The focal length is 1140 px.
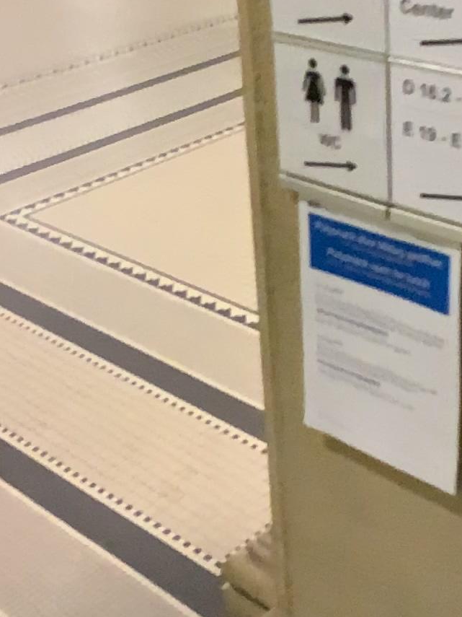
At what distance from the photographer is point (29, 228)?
4.97 m

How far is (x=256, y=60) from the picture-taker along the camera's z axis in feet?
5.75

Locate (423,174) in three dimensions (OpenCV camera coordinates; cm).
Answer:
(26, -18, 152)

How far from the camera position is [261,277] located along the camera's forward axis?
1995mm

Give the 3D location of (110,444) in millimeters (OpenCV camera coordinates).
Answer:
(-361, 406, 3558)

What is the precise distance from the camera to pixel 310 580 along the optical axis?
82.5 inches

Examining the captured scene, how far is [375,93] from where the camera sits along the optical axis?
4.99 ft

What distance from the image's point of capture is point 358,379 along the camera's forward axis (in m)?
1.77

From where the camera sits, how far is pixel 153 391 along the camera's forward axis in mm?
3808

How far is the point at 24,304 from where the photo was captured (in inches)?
173

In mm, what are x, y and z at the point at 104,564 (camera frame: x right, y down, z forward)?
(-324, 656, 3107)

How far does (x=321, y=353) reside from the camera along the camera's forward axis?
5.92 ft
